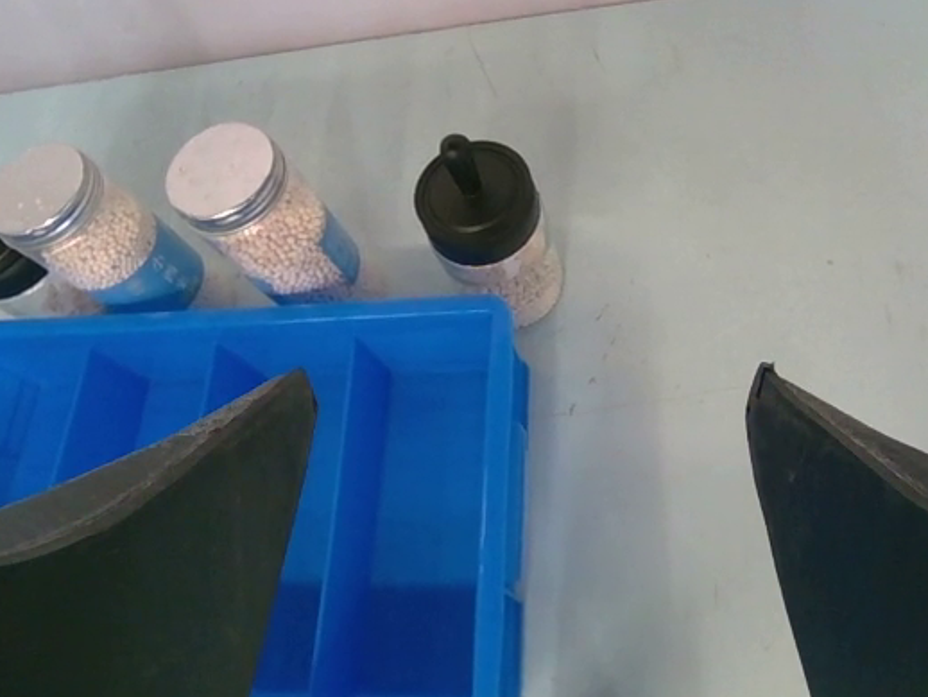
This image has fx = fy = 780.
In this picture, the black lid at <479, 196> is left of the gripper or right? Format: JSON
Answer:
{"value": "left"}
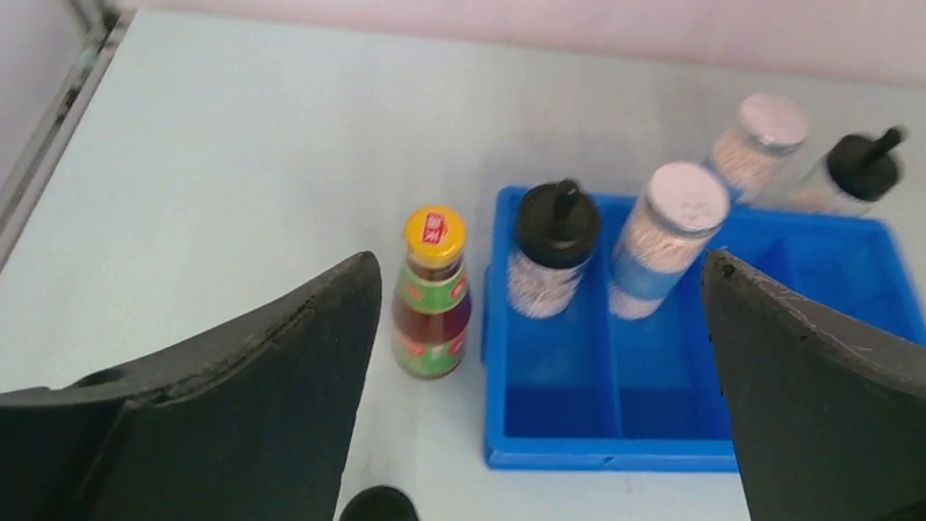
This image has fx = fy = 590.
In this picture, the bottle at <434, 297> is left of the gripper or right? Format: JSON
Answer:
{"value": "left"}
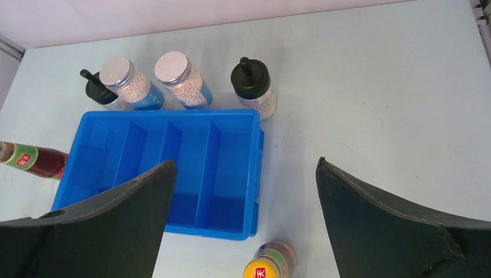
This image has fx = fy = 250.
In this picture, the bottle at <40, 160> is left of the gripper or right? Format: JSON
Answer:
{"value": "left"}
